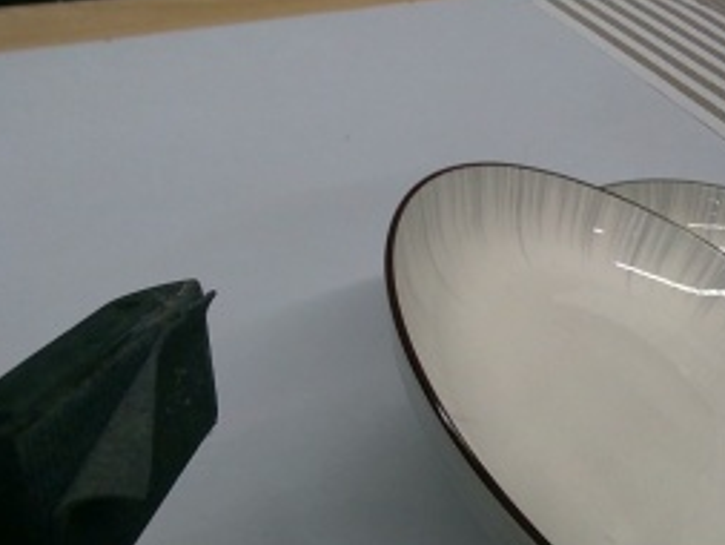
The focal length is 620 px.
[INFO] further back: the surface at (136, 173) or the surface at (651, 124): The surface at (651, 124).
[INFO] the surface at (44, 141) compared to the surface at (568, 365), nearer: The surface at (568, 365).
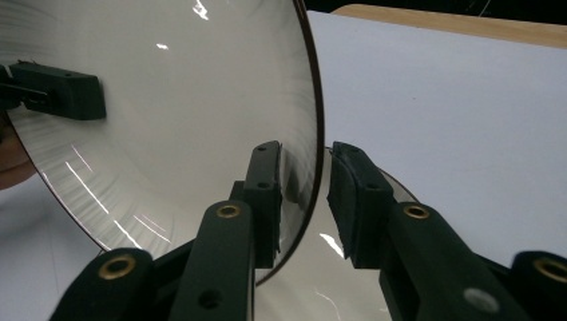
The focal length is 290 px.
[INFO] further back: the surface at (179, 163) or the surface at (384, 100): The surface at (384, 100).
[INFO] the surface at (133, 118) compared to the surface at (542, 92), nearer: The surface at (133, 118).
